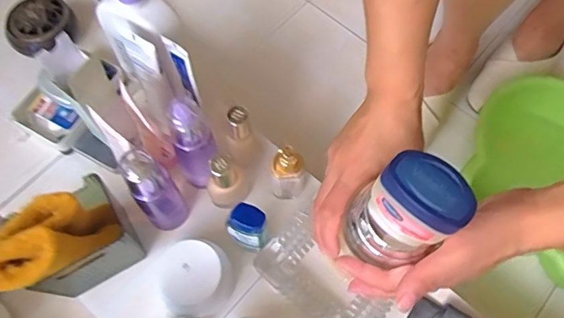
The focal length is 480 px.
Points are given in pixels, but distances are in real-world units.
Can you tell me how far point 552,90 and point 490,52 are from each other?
0.544 ft

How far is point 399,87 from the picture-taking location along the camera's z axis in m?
0.367

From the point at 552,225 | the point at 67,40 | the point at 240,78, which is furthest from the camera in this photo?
the point at 240,78

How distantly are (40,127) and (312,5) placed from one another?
47.8 cm

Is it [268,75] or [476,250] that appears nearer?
[476,250]

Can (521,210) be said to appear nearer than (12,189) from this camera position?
Yes

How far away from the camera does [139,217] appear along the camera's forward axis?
584mm

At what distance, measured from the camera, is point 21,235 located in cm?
40.9

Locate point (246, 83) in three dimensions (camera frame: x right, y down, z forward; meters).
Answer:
(-0.054, -0.115, 0.728)

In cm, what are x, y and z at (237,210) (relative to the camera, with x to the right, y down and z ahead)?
(-4.4, 5.2, 47.7)

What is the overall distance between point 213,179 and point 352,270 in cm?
22.9

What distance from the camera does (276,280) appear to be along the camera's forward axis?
53.3 cm

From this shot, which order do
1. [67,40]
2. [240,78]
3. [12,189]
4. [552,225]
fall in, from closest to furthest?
[552,225], [67,40], [12,189], [240,78]

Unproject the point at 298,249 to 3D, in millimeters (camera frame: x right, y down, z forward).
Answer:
(20, 106, 561)

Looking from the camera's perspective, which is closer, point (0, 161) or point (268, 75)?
point (0, 161)

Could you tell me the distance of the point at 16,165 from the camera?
0.591m

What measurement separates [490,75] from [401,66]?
1.446 ft

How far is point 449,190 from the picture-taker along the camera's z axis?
26.7 centimetres

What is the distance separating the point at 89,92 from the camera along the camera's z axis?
0.469 meters

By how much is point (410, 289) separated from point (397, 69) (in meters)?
0.164

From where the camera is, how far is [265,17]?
0.807 metres

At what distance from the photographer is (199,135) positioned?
493mm

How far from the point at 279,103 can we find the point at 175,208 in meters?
0.255
